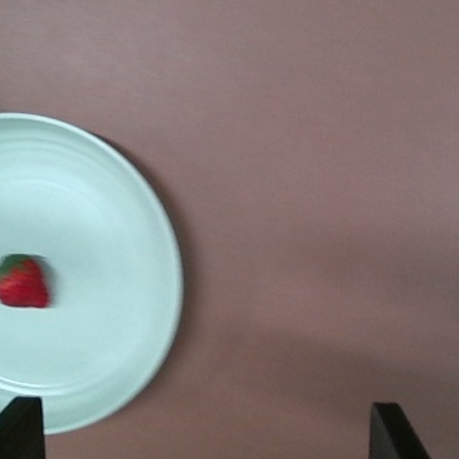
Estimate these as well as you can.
<question>A gripper heading camera-right to come level with the red strawberry at pixel 19,284 halts here. Which error is this, overshot or stopped short?</question>
<answer>overshot</answer>
<question>For a grab at the centre of this view, which way would the grab be too far relative to the red strawberry at pixel 19,284, left or right?</question>
<answer>right</answer>
